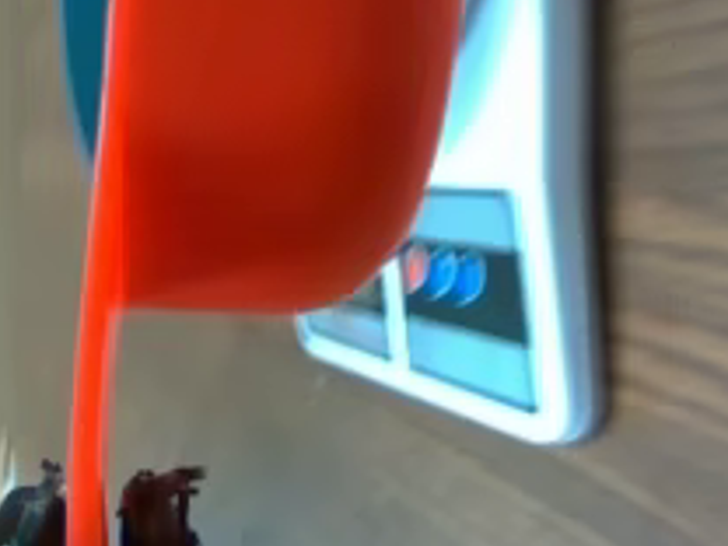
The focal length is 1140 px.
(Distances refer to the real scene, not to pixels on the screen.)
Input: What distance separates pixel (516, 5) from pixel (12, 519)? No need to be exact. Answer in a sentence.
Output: As the crow flies, pixel (516, 5) to pixel (12, 519) is 221 millimetres.
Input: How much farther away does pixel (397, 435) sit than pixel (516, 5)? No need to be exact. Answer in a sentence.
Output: Depth-wise, pixel (397, 435) exceeds pixel (516, 5) by 110 millimetres.
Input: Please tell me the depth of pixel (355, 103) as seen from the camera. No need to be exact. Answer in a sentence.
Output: From where the picture was taken, pixel (355, 103) is about 93 millimetres away.
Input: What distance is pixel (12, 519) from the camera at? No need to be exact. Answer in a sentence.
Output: The depth of pixel (12, 519) is 84 millimetres.
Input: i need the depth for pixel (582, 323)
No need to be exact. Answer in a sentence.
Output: By my estimate, pixel (582, 323) is 285 millimetres from the camera.
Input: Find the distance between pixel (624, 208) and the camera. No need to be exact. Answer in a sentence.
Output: The scene depth at pixel (624, 208) is 285 millimetres.
